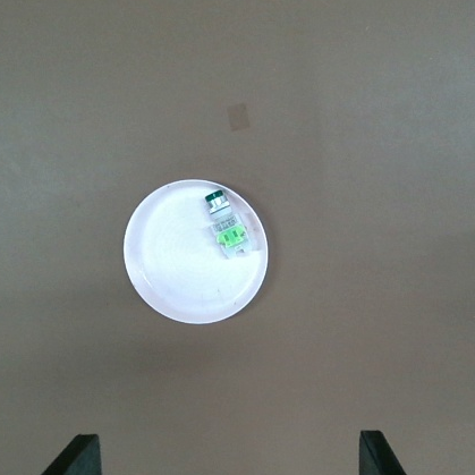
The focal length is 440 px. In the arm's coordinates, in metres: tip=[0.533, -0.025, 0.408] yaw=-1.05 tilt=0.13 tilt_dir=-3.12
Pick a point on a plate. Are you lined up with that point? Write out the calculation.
Plate: at (180, 271)
Going straight down, the gripper lands at: (272, 259)
Error right in the picture ≈ -0.121 m
Error up in the picture ≈ -0.014 m
Picture right, in the arm's axes = (cos(yaw), sin(yaw)) = (cos(-1.05), sin(-1.05)) = (0.498, -0.867)
Picture up, in the arm's axes = (-sin(yaw), cos(yaw)) = (0.867, 0.498)
Move = error right * picture right + error up * picture up = -0.121 * (0.498, -0.867) + (-0.014) * (0.867, 0.498) = (-0.072, 0.098) m
New position = tip + move = (0.533, -0.025) + (-0.072, 0.098) = (0.461, 0.073) m
Distance to move = sqrt((-0.072)^2 + 0.098^2) = 0.122 m
Lined up (within 0.02 m)? 0.122 >= 0.02, so no
